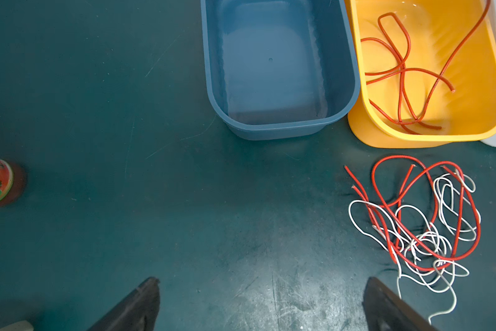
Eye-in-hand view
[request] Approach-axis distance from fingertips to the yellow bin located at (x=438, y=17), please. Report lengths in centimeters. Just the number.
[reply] 29.7
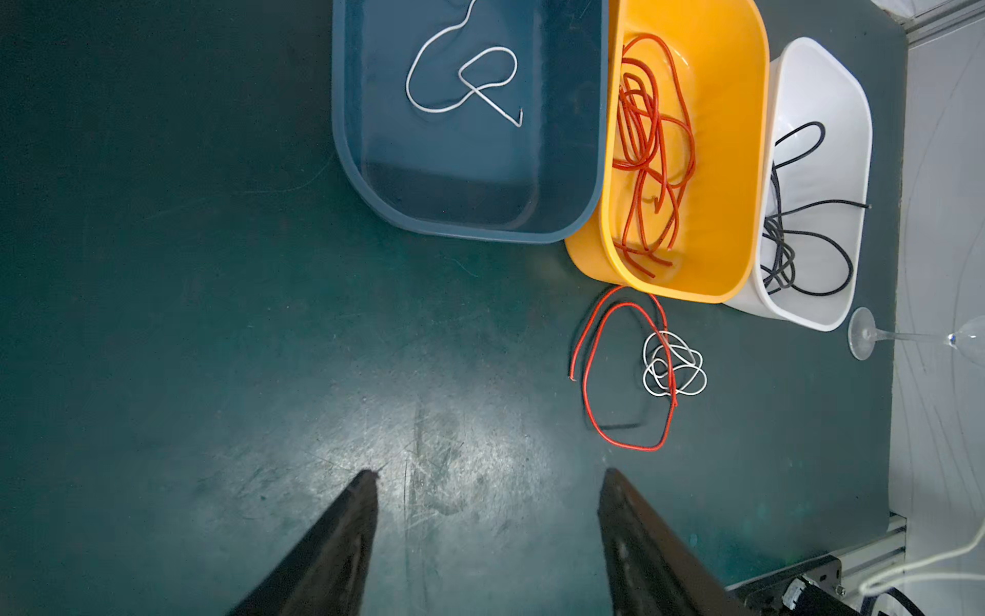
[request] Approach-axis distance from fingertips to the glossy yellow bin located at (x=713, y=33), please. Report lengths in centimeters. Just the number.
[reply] 30.8
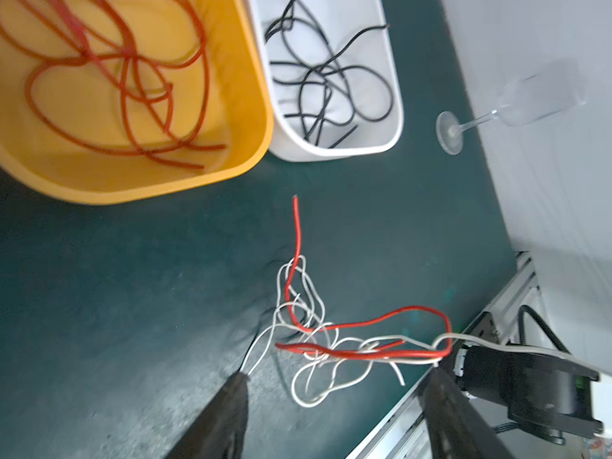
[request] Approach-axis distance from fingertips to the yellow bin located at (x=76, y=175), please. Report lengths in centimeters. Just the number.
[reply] 13.8
